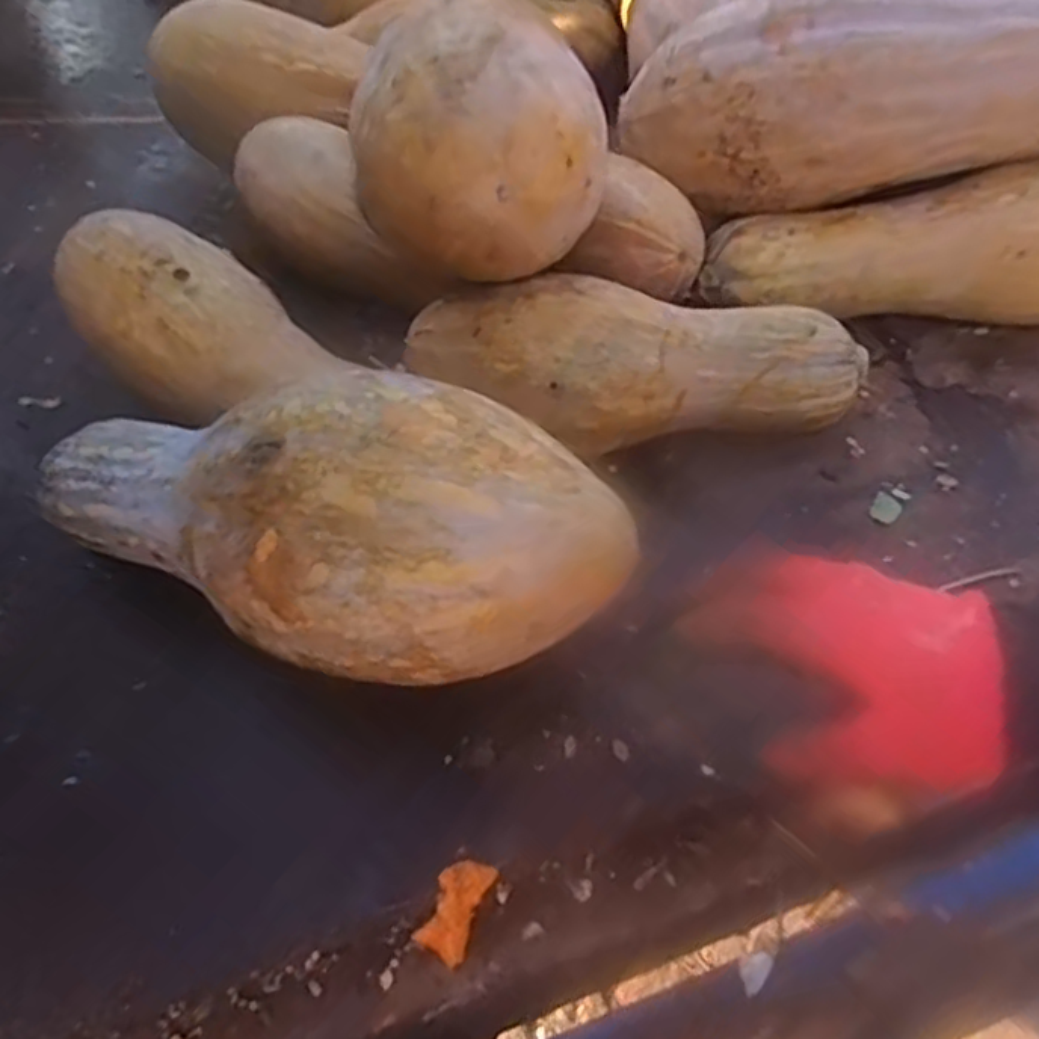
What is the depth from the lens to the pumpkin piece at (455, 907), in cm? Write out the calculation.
Edges: (483, 863), (442, 962)
True size across the view ≈ 5.3 cm
Size in the image = sqrt((483 - 442)^2 + (962 - 863)^2) = 107 px
Focal length ≈ 870 px
Distance from the camera = focal length * true size / size in the image = 870 * 5.3 / 107 = 43.1 cm
